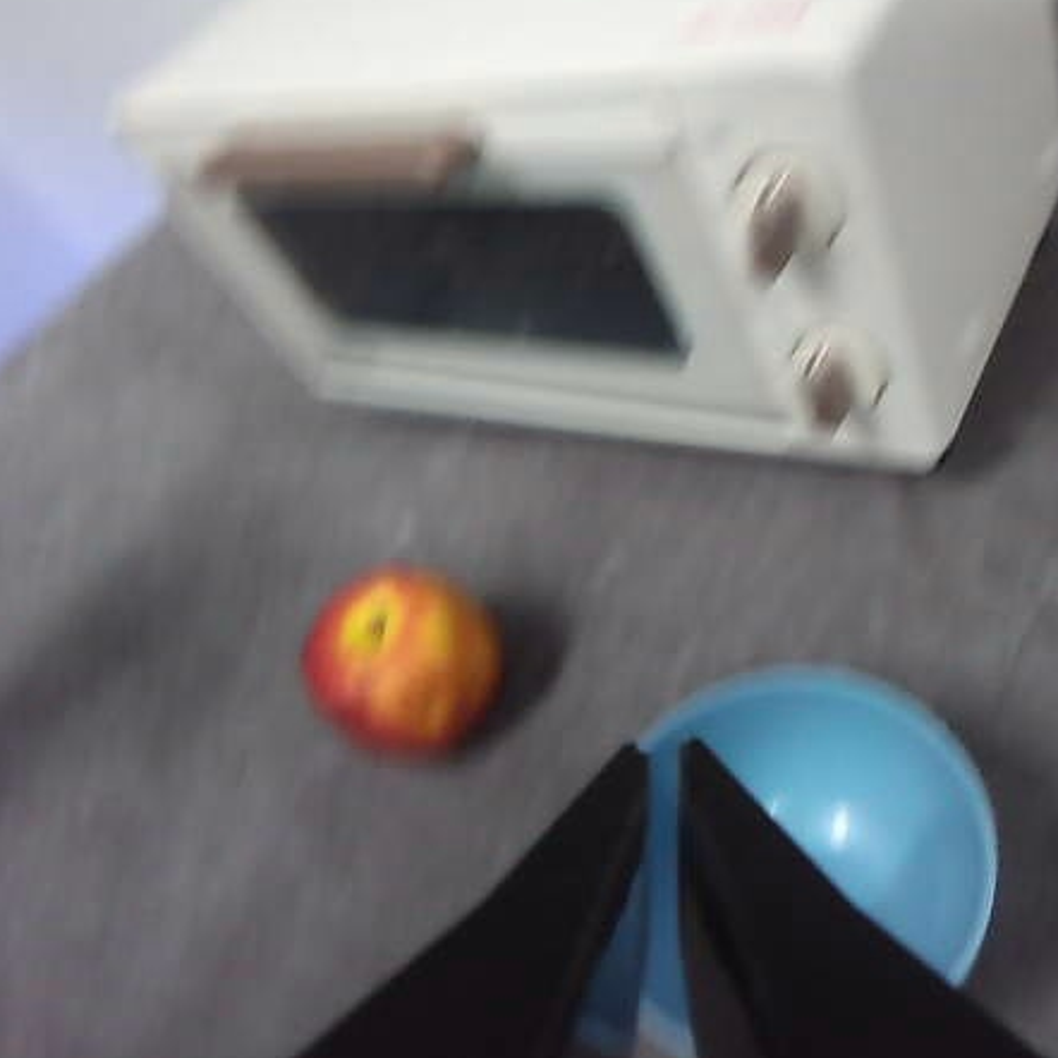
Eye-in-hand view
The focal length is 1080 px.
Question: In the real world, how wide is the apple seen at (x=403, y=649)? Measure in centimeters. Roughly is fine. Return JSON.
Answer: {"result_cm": 8}

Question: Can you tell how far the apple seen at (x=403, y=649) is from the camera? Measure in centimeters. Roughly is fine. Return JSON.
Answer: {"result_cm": 41}

